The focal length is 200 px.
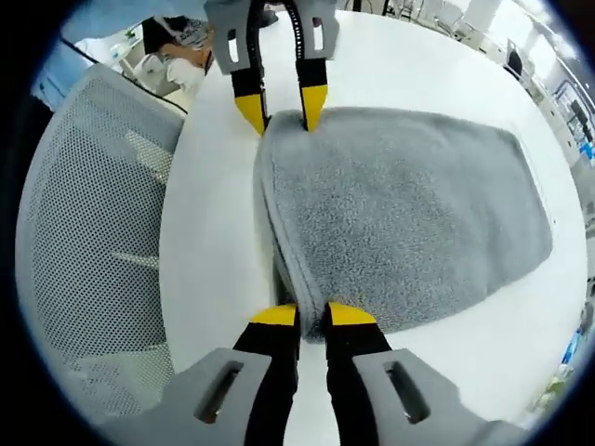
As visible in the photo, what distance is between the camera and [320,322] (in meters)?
0.104

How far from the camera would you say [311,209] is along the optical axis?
0.137 metres

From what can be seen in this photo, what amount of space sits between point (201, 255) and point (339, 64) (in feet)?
0.887

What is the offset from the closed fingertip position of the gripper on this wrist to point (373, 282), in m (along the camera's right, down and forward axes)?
(0.032, -0.013, -0.012)

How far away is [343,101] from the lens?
17.5 centimetres

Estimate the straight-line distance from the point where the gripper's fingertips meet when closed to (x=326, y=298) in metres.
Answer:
0.014

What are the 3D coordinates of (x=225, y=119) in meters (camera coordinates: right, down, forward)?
(-0.085, -0.102, 0.177)

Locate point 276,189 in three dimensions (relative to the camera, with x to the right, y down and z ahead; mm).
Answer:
(-22, -20, 144)

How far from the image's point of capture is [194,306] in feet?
0.415

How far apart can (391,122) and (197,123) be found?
206 mm

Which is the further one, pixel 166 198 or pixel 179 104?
pixel 179 104

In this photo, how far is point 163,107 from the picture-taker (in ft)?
0.551

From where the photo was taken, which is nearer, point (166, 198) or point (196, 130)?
point (166, 198)

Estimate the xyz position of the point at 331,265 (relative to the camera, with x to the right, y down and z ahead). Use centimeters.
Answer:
(1.6, 3.1, 12.2)

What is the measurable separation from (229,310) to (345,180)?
129 mm

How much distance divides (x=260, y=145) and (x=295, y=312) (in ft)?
0.438

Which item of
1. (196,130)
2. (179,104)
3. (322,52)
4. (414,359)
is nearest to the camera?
(414,359)

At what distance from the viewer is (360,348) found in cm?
6.4

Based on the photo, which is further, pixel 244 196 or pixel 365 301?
pixel 244 196

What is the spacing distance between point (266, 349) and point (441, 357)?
0.148 meters

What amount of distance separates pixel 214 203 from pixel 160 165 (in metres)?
0.108

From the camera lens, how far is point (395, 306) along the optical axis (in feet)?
0.359

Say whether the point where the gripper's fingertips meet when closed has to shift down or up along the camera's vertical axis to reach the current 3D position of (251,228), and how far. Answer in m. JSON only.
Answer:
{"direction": "up", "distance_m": 0.047}

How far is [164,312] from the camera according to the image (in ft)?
0.412

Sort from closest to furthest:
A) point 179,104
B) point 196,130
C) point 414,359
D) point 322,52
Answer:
point 414,359, point 322,52, point 196,130, point 179,104

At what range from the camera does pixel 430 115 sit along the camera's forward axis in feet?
0.514

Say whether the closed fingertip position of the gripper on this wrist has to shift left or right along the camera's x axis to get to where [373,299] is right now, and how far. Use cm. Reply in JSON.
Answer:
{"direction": "right", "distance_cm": 3.2}
